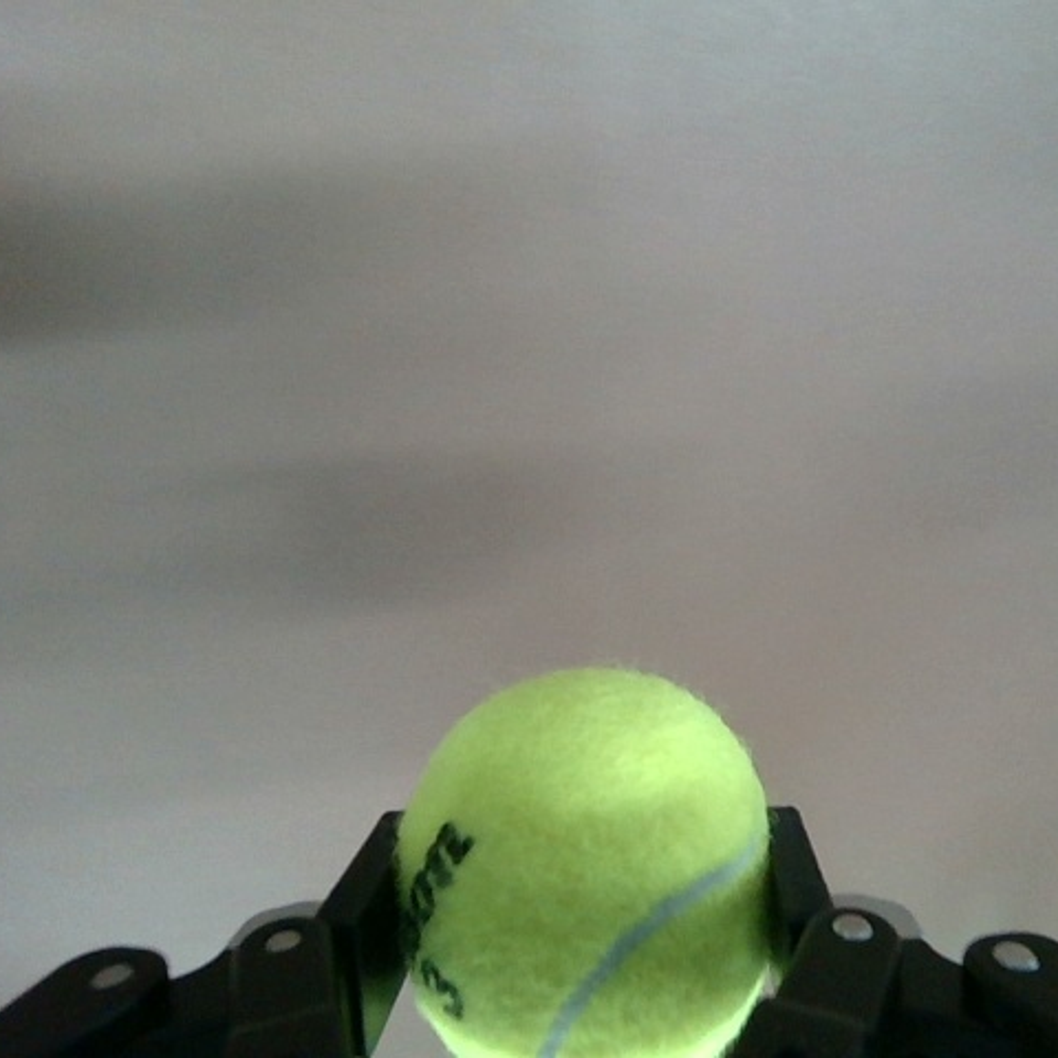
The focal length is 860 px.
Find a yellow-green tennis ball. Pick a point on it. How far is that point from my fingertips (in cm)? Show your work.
Where the fingertips would meet: at (590, 842), depth ≈ 16.4 cm
Yellow-green tennis ball: at (585, 836), depth ≈ 12.1 cm
Ahead = object depth - fingertip depth = 12.1 - 16.4 = -4.3 cm
Right of the fingertips ≈ 0.2 cm
Down from the fingertips ≈ -1.6 cm
Straight-line distance = √(ahead² + right² + down²) = √((-4.3)² + 0.2² + (-1.6)²) = 4.6 cm
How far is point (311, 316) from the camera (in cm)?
31.4
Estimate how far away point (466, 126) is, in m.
0.291
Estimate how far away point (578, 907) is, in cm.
11.8
